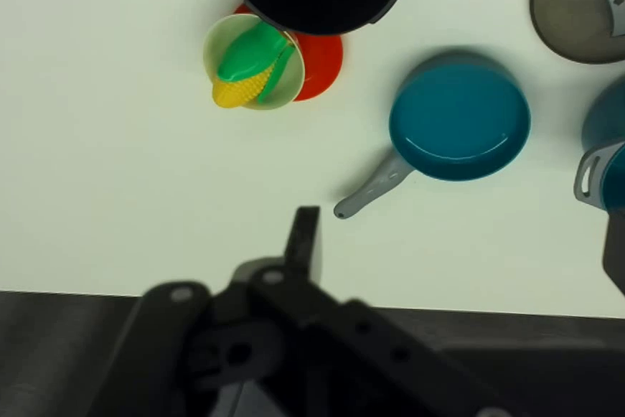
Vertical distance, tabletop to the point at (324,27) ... 3.0 in
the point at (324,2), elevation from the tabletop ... 1.6 in
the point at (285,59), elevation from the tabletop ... 1.4 in
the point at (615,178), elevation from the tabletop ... 1.0 in
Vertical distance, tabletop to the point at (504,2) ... 0.0 in
